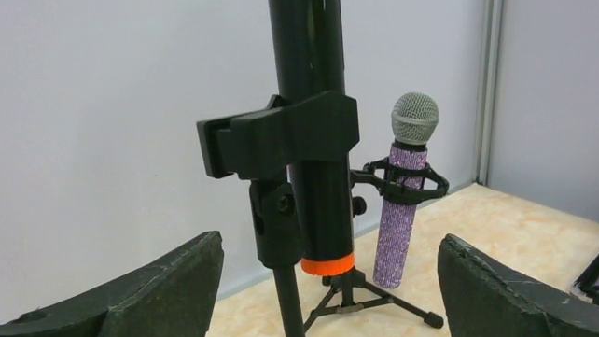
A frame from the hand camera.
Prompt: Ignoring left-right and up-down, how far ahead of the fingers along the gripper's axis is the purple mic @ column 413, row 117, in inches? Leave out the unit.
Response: 9.7

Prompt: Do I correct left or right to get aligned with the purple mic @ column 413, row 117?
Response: right

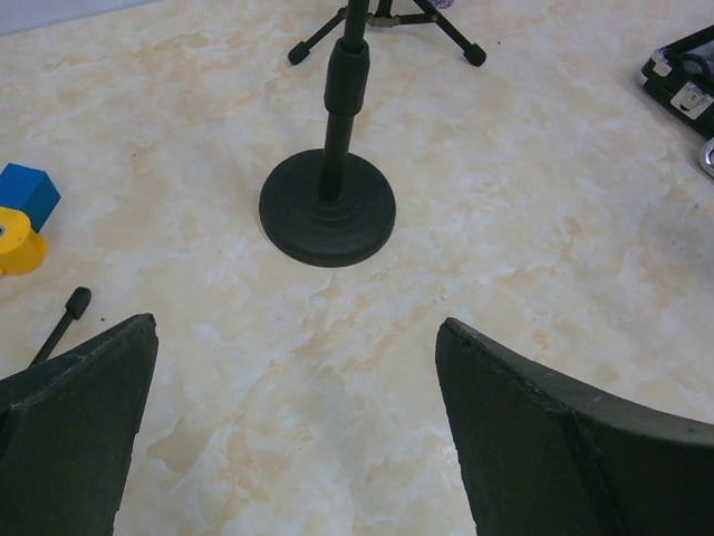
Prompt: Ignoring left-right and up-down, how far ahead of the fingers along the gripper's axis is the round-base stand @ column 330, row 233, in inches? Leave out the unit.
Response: 6.9

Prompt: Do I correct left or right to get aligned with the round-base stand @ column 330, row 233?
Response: right

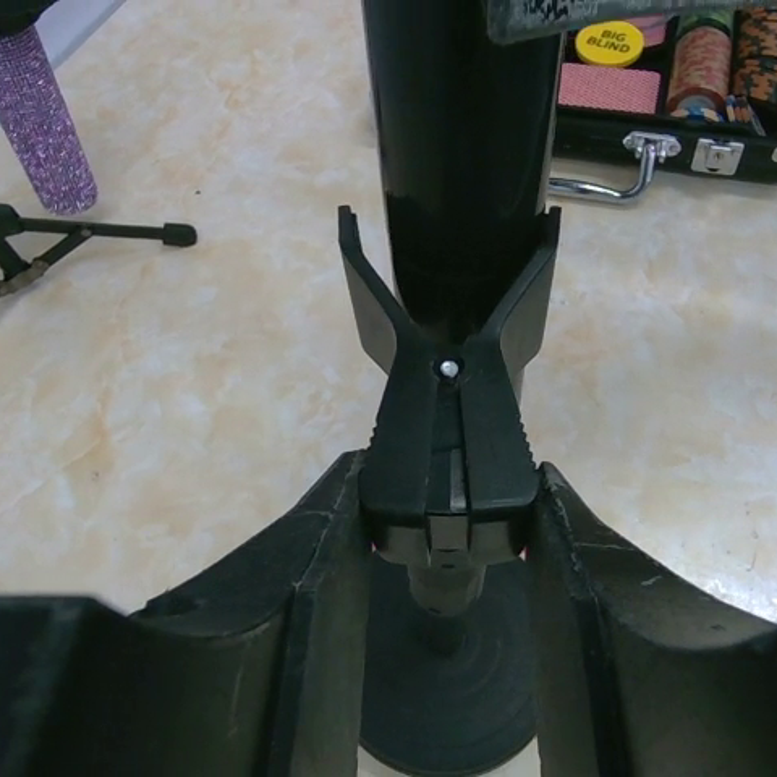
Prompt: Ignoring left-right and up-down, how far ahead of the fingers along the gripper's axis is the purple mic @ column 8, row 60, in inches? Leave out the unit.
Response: 11.7

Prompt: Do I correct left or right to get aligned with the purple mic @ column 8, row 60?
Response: left

